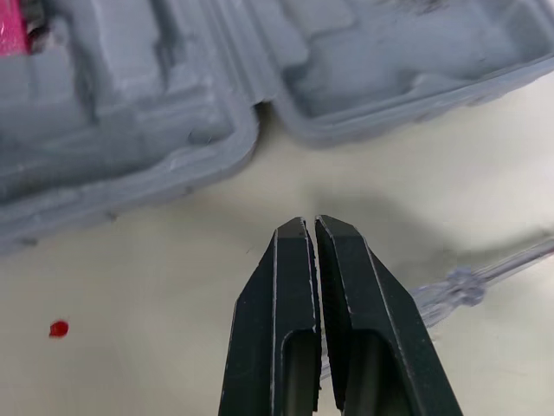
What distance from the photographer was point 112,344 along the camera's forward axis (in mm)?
98

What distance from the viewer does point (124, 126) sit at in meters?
0.119

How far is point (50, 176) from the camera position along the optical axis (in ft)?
0.364

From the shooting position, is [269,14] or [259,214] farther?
[269,14]

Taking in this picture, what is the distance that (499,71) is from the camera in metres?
0.137

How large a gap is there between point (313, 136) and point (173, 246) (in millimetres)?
62

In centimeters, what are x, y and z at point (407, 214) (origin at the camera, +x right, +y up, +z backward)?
(4.7, -0.3, -12.0)

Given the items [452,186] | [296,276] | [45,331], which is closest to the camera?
[296,276]

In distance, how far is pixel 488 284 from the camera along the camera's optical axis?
0.372 ft

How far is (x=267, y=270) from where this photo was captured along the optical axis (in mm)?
72

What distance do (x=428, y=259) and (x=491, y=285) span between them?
0.023m

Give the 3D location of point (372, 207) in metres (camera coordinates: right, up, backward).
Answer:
(0.034, 0.000, -0.119)

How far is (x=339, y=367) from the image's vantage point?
0.065 meters

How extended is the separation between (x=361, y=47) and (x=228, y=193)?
8.2cm

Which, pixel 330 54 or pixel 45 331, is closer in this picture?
pixel 45 331

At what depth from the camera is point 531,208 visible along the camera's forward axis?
124 mm

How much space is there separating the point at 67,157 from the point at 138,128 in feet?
0.084

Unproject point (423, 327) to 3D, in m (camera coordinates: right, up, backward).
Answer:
(0.027, -0.022, -0.061)

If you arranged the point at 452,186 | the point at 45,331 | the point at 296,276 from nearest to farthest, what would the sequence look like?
the point at 296,276
the point at 45,331
the point at 452,186

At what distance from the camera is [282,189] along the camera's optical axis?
117mm

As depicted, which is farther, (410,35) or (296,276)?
(410,35)

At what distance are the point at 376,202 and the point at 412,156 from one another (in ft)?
0.077

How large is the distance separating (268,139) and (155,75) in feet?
0.147
